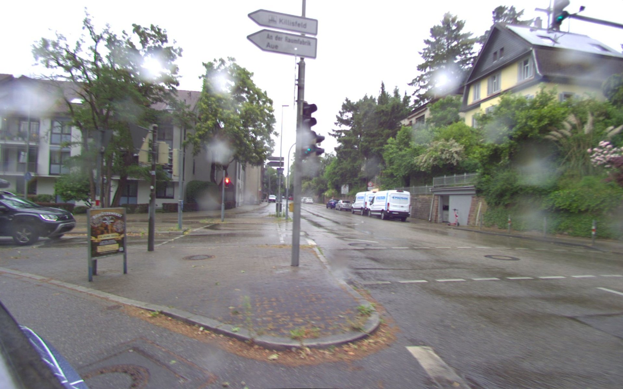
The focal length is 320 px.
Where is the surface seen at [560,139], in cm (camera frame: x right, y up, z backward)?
(1474, 304, -1878)

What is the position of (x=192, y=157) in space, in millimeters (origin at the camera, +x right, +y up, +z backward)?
(-12359, 3770, -35027)

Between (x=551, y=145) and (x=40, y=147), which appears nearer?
(x=551, y=145)

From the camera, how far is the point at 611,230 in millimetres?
13563

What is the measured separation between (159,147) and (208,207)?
23686 millimetres

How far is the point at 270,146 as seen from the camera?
36.7 metres

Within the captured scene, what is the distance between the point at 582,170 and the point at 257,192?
45023mm

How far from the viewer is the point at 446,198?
88.4 feet

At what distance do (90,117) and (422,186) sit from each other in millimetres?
29658

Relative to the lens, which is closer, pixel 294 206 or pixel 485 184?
pixel 294 206

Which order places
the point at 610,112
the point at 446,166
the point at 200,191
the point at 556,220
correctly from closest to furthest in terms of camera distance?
1. the point at 556,220
2. the point at 610,112
3. the point at 446,166
4. the point at 200,191

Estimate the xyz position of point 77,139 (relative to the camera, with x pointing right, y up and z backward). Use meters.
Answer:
(-20.97, 4.74, -29.56)

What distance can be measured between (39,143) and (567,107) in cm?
4063

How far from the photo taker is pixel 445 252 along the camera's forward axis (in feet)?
30.7

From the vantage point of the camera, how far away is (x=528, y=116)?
18522 millimetres

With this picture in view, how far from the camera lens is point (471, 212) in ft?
73.2

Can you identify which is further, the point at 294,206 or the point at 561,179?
the point at 561,179

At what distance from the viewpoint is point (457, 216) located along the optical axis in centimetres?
2345

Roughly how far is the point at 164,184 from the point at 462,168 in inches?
1093

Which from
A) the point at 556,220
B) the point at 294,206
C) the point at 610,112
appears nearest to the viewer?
the point at 294,206

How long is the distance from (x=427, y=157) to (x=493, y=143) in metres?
7.60

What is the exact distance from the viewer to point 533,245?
677 inches

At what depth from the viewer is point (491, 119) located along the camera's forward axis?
2122 centimetres
